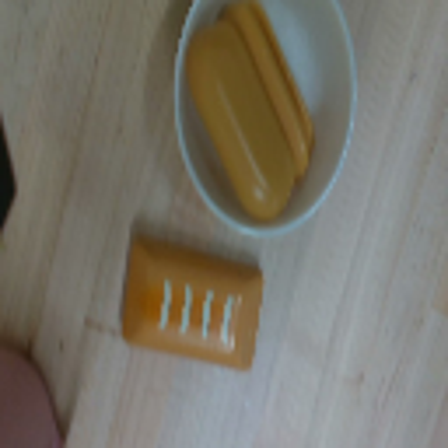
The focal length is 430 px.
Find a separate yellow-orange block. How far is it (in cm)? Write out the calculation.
Position in the image: (194, 306)
Endpoints: (128, 287), (257, 318)
Size in the image = sqrt((257 - 128)^2 + (318 - 287)^2) = 133 px
Real size ≈ 9.0 cm
Depth = focal length * real size / size in the image = 430 * 9.0 / 133 = 29.1 cm
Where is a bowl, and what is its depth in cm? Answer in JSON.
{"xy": [334, 106], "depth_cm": 29.5}
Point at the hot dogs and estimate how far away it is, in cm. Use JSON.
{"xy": [250, 106], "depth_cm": 26.7}
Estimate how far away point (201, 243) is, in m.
0.311
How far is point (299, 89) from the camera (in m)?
0.299
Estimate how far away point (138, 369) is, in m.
0.316
